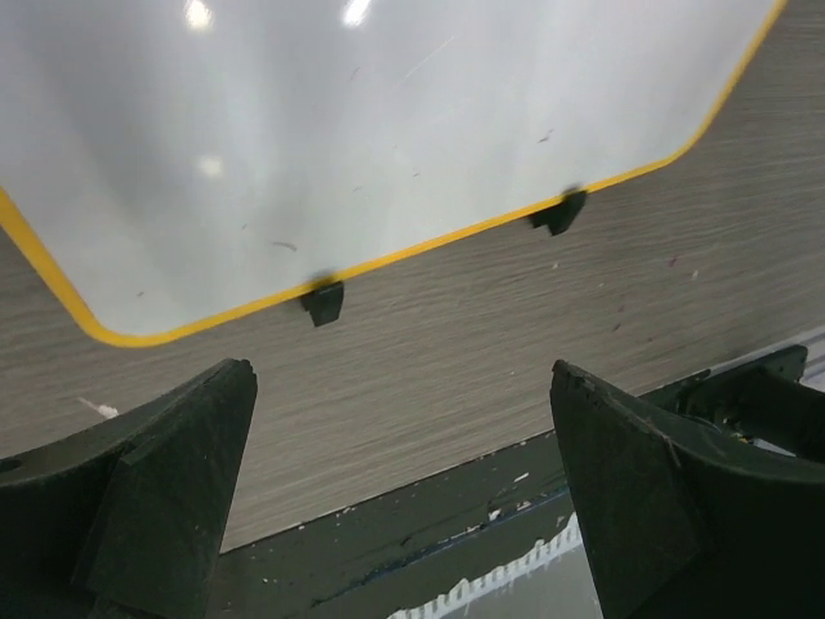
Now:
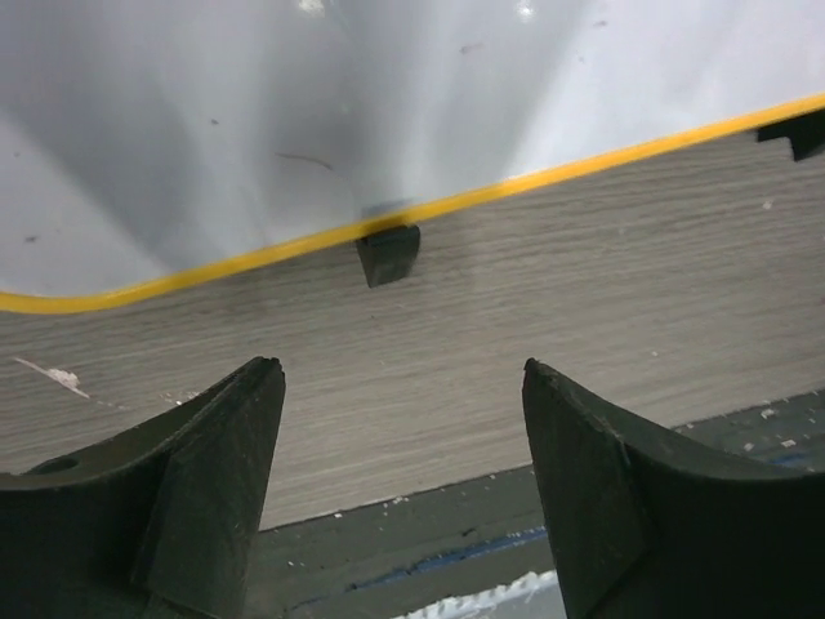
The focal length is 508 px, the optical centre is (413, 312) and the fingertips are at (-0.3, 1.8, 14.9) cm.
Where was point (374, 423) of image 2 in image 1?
[323, 439]
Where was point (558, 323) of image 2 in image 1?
[441, 353]
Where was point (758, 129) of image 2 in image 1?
[528, 220]
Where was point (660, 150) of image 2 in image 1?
[470, 233]
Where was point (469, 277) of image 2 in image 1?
[377, 324]
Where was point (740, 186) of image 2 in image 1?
[535, 255]
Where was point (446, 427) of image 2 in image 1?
[376, 440]
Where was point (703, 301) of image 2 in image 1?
[535, 331]
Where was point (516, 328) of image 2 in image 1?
[413, 358]
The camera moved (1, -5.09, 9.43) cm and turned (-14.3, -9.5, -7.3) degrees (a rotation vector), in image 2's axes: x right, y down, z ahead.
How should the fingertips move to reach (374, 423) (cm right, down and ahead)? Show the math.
Same point in image 1: (323, 439)
Lens distortion: small
Without the rotation = (323, 439) rotated by (14.3, 9.5, 7.3) degrees = (403, 302)
Disparity in y = 302 - 423 = -121 px
Pixels from centre = 302 - 312 = -10 px
Depth = (focal length * move down - pixels from centre * move ahead) / disparity = (508 * (-5.09) - (-10) * 9.43) / (-121) = (-2585.72 - (-94.3)) / (-121) = -2491.42 / (-121) = 20.6 cm
Right of the camera = (x - centre x) * depth / focal length = (374 - 413) * 20.6 / 508 = -1.6 cm
Down from the camera = (y - centre y) * depth / focal length = (423 - 312) * 20.6 / 508 = 4.5 cm
Offset = (right, down, depth) - fingertips = (-1.6, 4.5, 20.6) - (-0.3, 1.8, 14.9) = (-1.3, 2.7, 5.7) cm
Between the fingers? no
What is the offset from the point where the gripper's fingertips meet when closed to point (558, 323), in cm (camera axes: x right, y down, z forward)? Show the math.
Same point in image 1: (441, 353)
Lens distortion: small
Without the rotation = (441, 353) rotated by (14.3, 9.5, 7.3) degrees = (531, 234)
Disparity in y = 234 - 323 = -89 px
Pixels from centre = 234 - 312 = -78 px
Depth = (focal length * move down - pixels from centre * move ahead) / disparity = (508 * (-5.09) - (-78) * 9.43) / (-89) = (-2585.72 - (-735.54)) / (-89) = -1850.18 / (-89) = 20.8 cm
Right of the camera = (x - centre x) * depth / focal length = (558 - 413) * 20.8 / 508 = 5.9 cm
Down from the camera = (y - centre y) * depth / focal length = (323 - 312) * 20.8 / 508 = 0.5 cm
Offset = (right, down, depth) - fingertips = (5.9, 0.5, 20.8) - (-0.3, 1.8, 14.9) = (6.2, -1.3, 5.9) cm
Between the fingers? no
